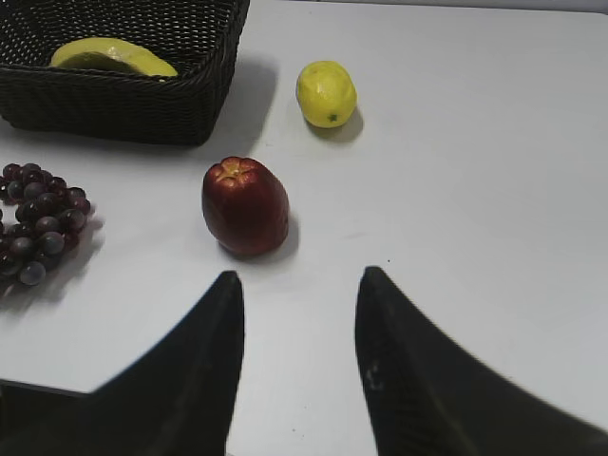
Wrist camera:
With zero at the image's left edge, would a horizontal ruler reading at the red apple exceed one at the grapes @ (40, 224)?

Yes

Of the red apple and the grapes @ (40, 224), how many sit further left in the photo than the grapes @ (40, 224): one or none?

None

In a Cartesian frame with y pointing up over the image, would subtracting the y of the lemon from the y of the red apple give a negative or positive number?

Negative

Scanning this photo from top to bottom, which of the grapes @ (40, 224) or the lemon do you reach last?

The grapes

